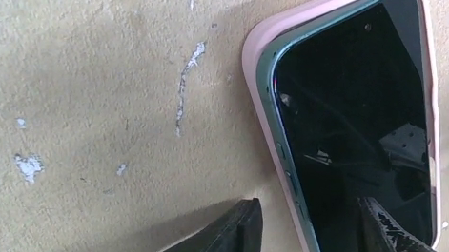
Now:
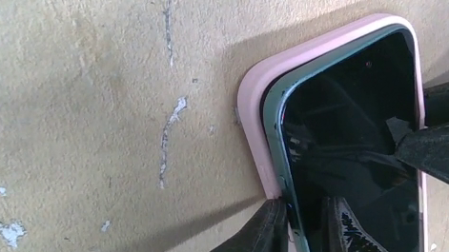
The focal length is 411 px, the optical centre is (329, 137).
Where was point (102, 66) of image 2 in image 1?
[123, 1]
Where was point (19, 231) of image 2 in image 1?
[36, 166]
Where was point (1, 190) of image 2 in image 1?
[20, 122]
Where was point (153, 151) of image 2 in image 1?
[170, 96]
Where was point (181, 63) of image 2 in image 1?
[201, 6]
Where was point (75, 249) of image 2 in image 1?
[91, 191]
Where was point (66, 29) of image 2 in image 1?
out of view
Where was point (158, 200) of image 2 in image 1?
[174, 147]
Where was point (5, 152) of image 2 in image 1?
[25, 82]
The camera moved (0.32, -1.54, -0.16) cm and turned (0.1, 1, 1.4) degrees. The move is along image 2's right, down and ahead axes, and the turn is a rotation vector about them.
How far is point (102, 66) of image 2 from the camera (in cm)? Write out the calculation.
Same point in image 1: (123, 1)
Lens distortion: small
Corrected for the turn = (123, 1) rotated by (-0.1, -1, -1.4) degrees = (111, 6)
Disparity in y = 6 - 66 = -60 px
Pixels from centre = 6 - 137 = -131 px
Depth = (focal length × move down - pixels from centre × move ahead) / disparity = (411 × (-1.54) - (-131) × (-0.16)) / (-60) = (-632.94 - 20.96) / (-60) = -653.9 / (-60) = 10.9 cm
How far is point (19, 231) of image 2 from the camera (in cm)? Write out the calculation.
Same point in image 1: (36, 166)
Lens distortion: too large to triangulate
Depth by eye ≈ 10.9 cm
